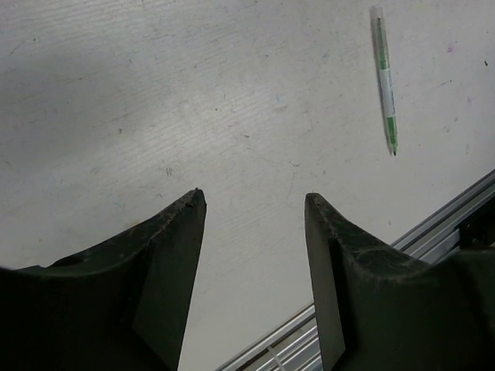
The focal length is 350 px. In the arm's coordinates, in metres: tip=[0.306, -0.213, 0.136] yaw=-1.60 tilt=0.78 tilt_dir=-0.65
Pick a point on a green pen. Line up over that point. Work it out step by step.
Green pen: at (385, 86)
Going straight down, the gripper lands at: (174, 144)
Gap right in the picture ~ 0.199 m
Gap up in the picture ~ 0.036 m
Picture right, in the arm's axes = (cos(yaw), sin(yaw)) = (cos(-1.60), sin(-1.60)) = (-0.029, -1.000)
Picture up, in the arm's axes = (-sin(yaw), cos(yaw)) = (1.000, -0.029)
Move = gap right * picture right + gap up * picture up = 0.199 * (-0.029, -1.000) + 0.036 * (1.000, -0.029) = (0.030, -0.200) m
New position = tip + move = (0.306, -0.213) + (0.030, -0.200) = (0.336, -0.413) m
Length of the move = sqrt(0.030**2 + (-0.200)**2) = 0.202 m
Lined up before moving (within 0.02 m)? 0.202 >= 0.02, so no
